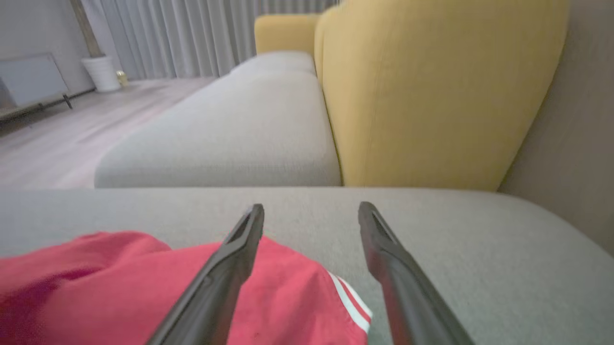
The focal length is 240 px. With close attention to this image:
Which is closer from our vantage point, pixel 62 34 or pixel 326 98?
pixel 326 98

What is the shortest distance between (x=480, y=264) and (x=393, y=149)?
0.787 ft

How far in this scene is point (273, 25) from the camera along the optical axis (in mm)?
2320

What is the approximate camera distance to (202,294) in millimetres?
67

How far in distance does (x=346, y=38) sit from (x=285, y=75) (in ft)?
2.281

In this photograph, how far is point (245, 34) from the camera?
3.125 meters

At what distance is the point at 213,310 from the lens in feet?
0.211

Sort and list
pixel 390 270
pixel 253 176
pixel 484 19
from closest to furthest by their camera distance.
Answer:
pixel 390 270 < pixel 484 19 < pixel 253 176

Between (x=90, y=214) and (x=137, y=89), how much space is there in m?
3.318

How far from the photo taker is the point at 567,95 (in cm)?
34.5

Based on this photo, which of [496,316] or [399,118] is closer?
[496,316]

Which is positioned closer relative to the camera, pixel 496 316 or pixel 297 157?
pixel 496 316

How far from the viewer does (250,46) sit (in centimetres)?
320.1

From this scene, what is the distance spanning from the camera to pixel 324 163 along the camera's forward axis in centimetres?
52.9

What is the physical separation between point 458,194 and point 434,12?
25.9 centimetres

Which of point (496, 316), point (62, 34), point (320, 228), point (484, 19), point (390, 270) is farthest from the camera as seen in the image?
point (62, 34)

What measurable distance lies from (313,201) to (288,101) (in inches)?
22.14

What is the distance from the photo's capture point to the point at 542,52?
32.8cm

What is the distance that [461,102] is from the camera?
364 millimetres

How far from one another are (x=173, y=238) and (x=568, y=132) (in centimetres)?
58.2

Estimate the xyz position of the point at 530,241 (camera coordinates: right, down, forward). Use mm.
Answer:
(258, 57, 264)

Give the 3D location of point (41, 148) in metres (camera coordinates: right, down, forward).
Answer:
(-1.724, -0.284, 1.447)

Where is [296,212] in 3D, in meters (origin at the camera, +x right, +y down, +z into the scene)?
(-0.014, 0.026, 0.303)
